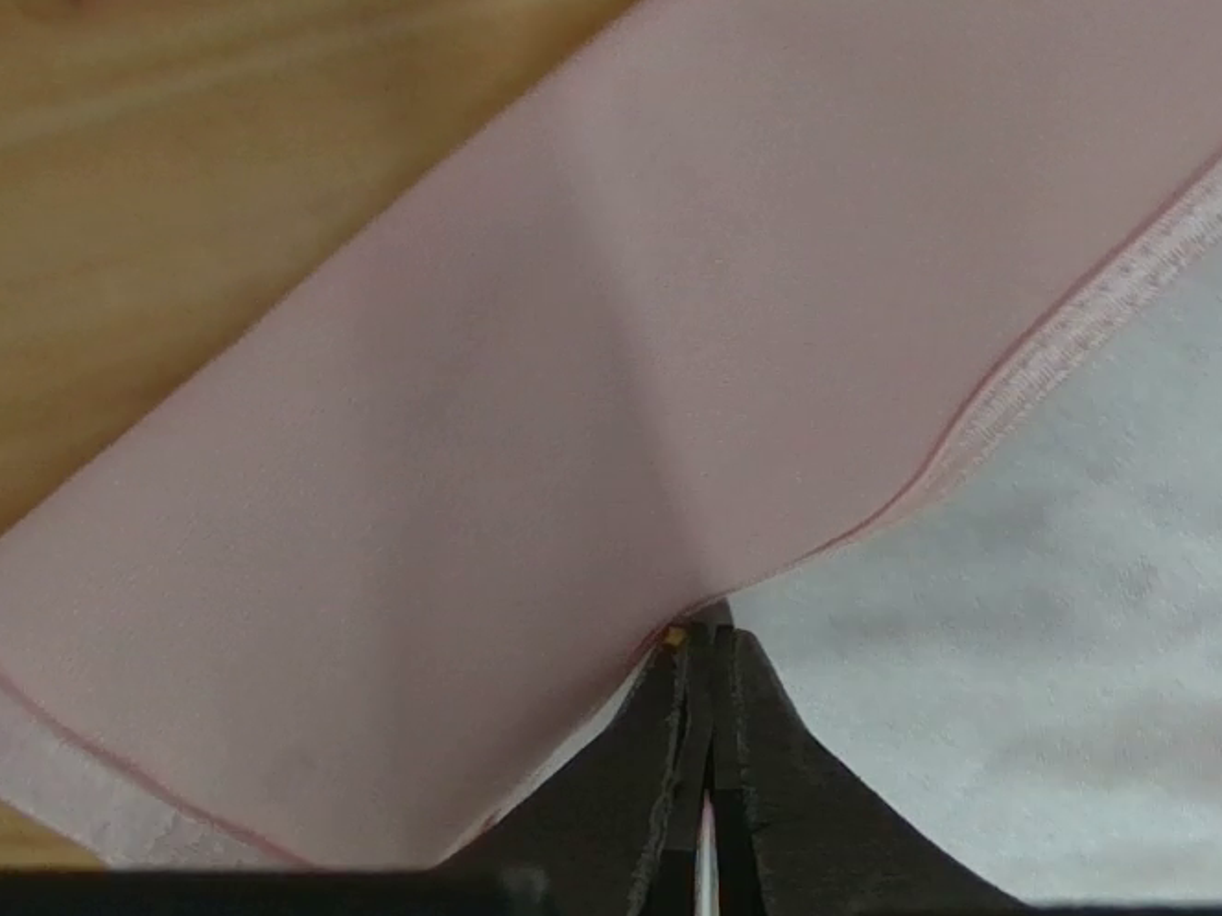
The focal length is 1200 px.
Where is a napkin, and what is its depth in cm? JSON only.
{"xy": [463, 469], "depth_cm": 14.1}
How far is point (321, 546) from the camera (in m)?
0.14
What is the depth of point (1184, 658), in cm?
16.2
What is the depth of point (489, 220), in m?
0.13
